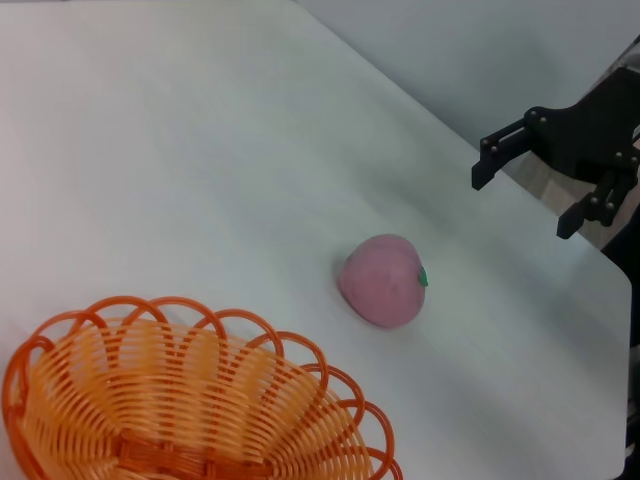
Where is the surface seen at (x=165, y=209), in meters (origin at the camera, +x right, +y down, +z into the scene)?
(-0.104, -0.021, 0.425)

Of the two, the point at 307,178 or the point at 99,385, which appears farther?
the point at 307,178

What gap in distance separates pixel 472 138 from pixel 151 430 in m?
0.683

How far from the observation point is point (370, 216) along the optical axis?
0.569 meters

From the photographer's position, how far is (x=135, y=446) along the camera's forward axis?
0.284 metres

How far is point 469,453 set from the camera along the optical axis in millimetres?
415

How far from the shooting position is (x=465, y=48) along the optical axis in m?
0.820

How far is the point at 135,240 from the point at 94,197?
0.039 metres

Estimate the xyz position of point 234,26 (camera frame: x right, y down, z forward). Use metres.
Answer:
(-0.096, -0.239, 0.711)

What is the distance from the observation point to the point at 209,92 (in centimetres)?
57.2

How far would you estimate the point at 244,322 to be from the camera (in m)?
0.389

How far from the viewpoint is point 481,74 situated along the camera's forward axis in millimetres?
826

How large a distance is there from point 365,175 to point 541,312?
0.710ft

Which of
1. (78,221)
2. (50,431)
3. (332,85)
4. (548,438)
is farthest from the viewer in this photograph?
(332,85)

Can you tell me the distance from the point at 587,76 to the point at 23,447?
743 mm

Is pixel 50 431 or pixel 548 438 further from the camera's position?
pixel 548 438

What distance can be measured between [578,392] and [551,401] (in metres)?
0.048

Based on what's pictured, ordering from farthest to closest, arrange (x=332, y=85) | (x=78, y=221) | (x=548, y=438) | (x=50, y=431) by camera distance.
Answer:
(x=332, y=85) → (x=548, y=438) → (x=78, y=221) → (x=50, y=431)

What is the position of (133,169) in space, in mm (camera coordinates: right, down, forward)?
(-128, -48, 437)

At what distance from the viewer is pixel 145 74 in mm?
535

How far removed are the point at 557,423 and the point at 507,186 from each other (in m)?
0.389

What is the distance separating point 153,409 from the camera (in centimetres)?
28.8

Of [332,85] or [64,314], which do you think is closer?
[64,314]
